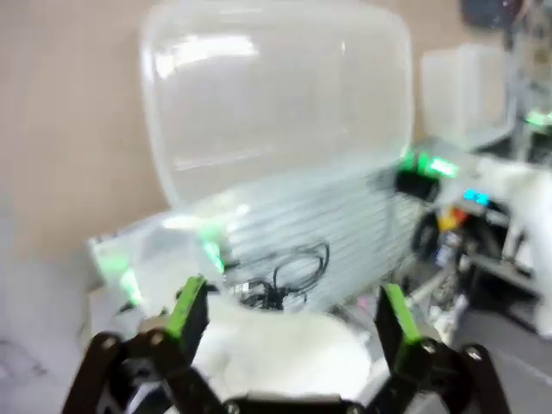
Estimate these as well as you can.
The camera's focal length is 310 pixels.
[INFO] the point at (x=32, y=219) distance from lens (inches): 11.3
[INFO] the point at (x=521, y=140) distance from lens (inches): 54.8
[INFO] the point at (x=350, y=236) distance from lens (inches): 31.1
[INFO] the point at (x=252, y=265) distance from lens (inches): 25.3
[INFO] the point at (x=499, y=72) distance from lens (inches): 28.5
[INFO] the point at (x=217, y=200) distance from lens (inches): 16.1
